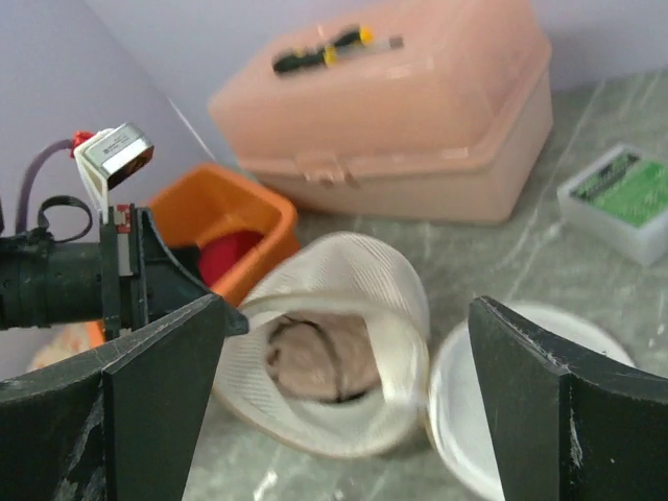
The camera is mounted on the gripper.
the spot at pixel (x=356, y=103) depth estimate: 18.1 inches
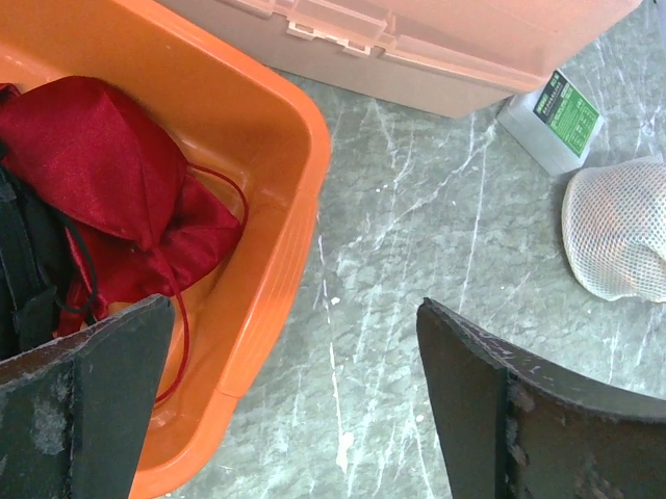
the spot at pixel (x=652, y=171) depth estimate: 18.8 inches
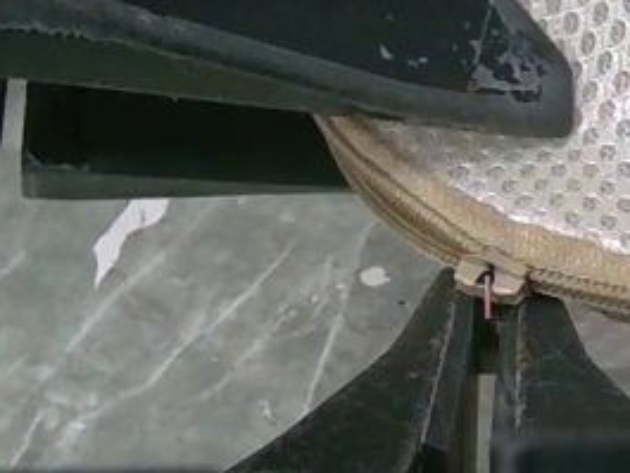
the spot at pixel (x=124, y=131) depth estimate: 7.2 inches
